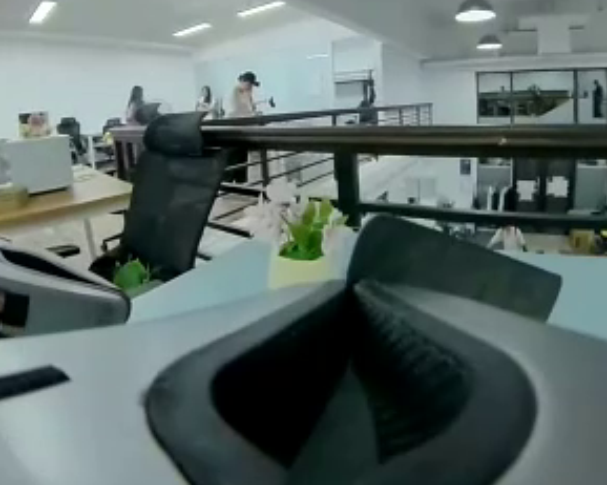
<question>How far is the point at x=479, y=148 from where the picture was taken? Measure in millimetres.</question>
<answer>641mm.</answer>
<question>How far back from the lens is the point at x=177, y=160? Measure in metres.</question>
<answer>1.126m.</answer>
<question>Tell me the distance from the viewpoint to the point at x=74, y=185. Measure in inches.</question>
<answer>56.1in.</answer>
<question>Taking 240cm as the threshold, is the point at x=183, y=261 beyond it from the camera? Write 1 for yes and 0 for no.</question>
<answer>0</answer>
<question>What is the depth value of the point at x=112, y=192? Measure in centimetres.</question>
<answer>133.0cm.</answer>
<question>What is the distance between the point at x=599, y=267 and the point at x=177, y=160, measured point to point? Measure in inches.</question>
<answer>50.0in.</answer>
